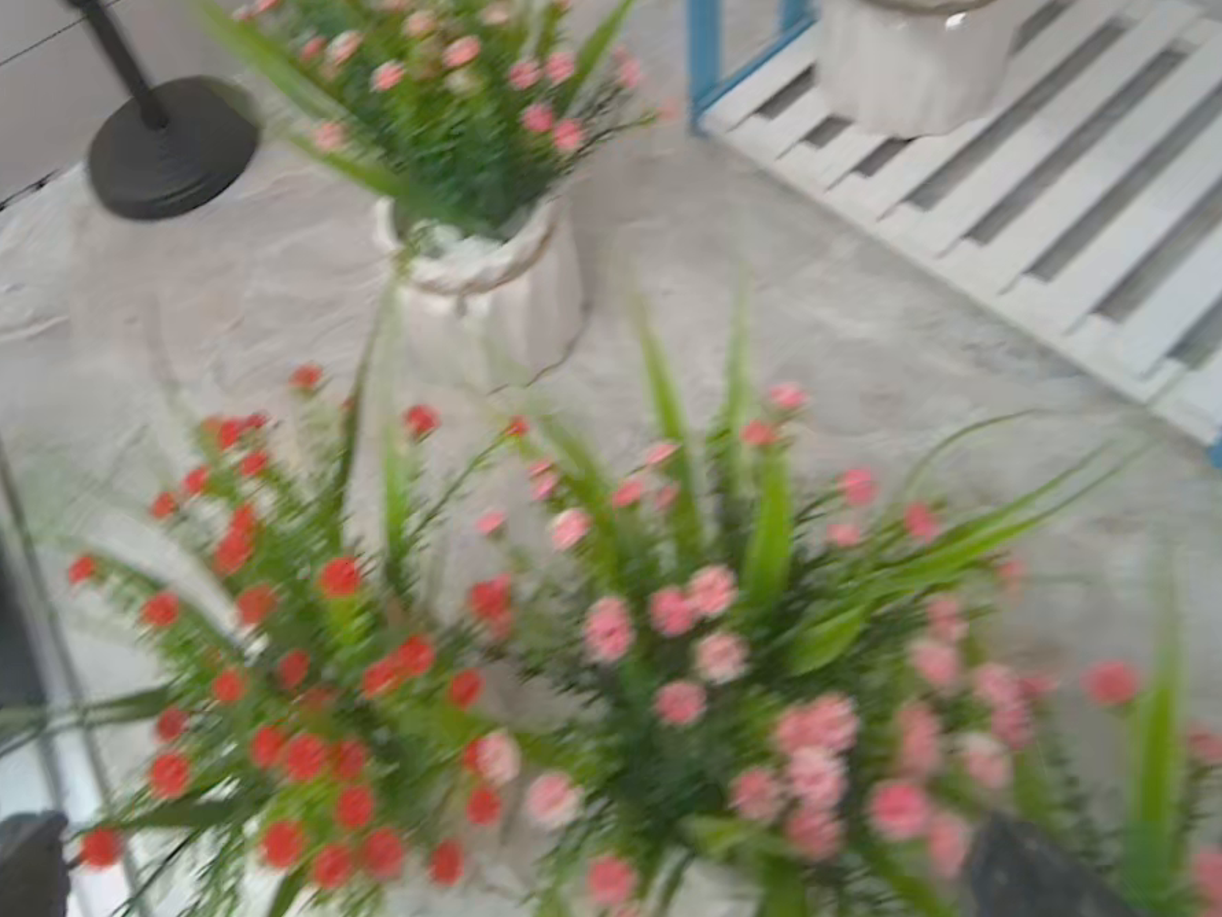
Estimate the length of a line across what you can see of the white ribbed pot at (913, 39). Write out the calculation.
Physical size ≈ 9.1 cm
Opposite edges: (818, 30), (1011, 49)
Apparent size = sqrt((1011 - 818)^2 + (49 - 30)^2) = 194 px
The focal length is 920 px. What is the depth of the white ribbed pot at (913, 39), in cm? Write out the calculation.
Depth = focal length * physical size / apparent size = 920 * 9.1 / 194 = 43.2 cm
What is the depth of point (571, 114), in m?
0.35
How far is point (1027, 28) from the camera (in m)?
0.52
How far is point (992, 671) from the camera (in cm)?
21.1
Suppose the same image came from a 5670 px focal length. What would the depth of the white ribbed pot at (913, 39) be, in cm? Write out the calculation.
Depth = focal length * physical size / apparent size = 5670 * 9.1 / 194 = 266.0 cm
